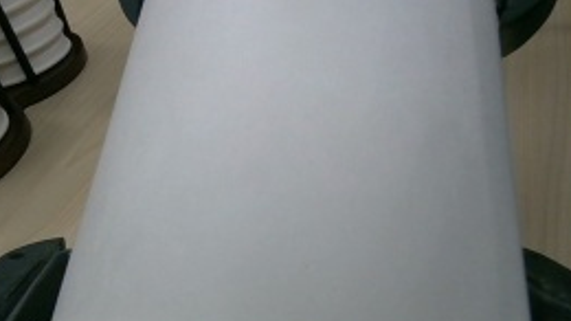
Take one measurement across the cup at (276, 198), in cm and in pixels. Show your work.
True span ≈ 6.4 cm
Edges: (88, 198), (514, 198)
Span in the image = 514 - 88 = 426 px
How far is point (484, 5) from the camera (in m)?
0.072
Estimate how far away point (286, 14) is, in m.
0.067
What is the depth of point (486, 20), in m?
0.072
